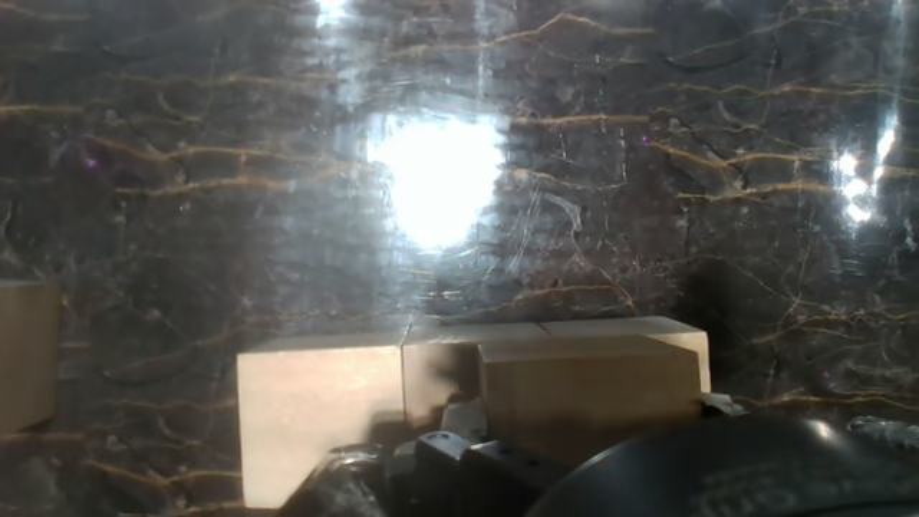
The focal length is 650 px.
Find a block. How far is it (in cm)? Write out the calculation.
Position in the image: (30, 299)
Edges: (30, 282), (30, 425)
Apparent size = 425 − 282 = 143 px
Real size ≈ 6.1 cm
Distance from the camera = focal length × real size ÷ apparent size = 650 × 6.1 ÷ 143 = 27.7 cm
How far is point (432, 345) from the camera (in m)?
0.245
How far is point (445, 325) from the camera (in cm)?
30.2
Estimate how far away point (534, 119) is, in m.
0.303
